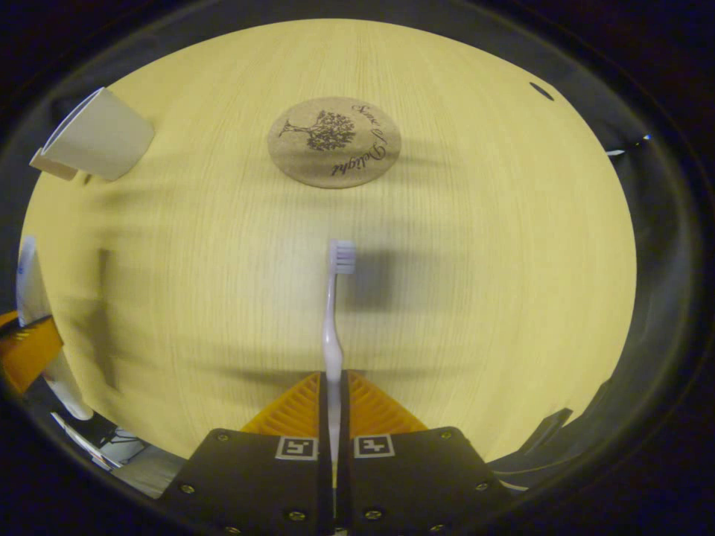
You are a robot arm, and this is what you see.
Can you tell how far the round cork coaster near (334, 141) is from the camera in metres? The round cork coaster near (334, 141) sits about 0.145 meters away.
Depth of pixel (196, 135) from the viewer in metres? About 0.136 meters.
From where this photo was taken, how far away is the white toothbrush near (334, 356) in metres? Looks like 0.136 meters.
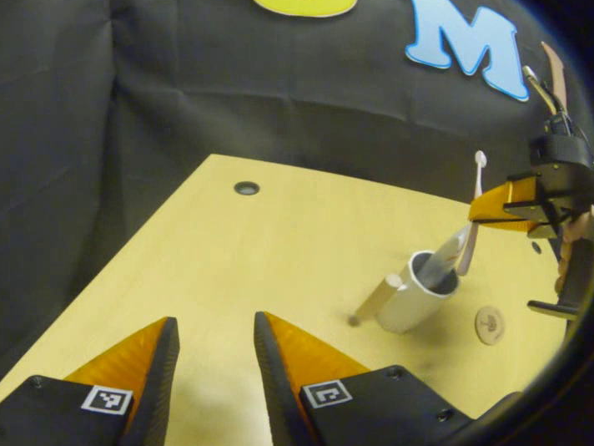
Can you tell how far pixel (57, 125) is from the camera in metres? Pixel (57, 125) sits about 0.467 meters away.
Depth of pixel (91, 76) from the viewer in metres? About 0.513 meters.
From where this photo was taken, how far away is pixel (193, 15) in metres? Looks like 0.504 meters.
